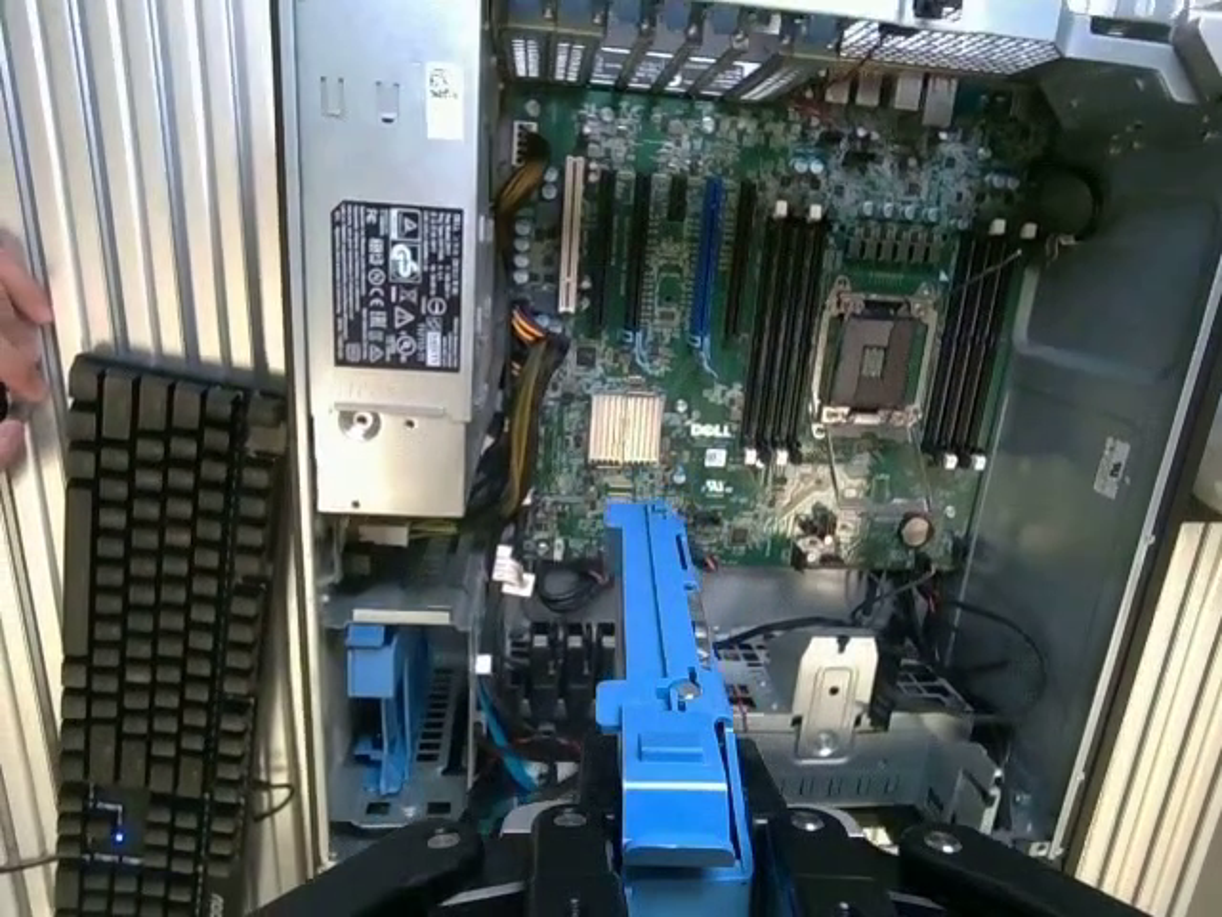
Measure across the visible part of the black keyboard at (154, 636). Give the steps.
True span ≈ 12.5 cm
Endpoints: (64, 634), (261, 640)
Apparent span = √((261 − 64)² + (640 − 634)²) = 197 px
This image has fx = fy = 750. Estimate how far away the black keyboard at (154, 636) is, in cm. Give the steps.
Depth = focal length × true span ÷ apparent span = 750 × 12.5 ÷ 197 = 47.6 cm
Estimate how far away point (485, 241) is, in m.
0.332
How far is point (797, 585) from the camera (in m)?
0.540
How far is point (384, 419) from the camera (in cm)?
31.8
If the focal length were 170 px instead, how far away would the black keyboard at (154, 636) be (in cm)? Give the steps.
Depth = focal length × true span ÷ apparent span = 170 × 12.5 ÷ 197 = 10.8 cm
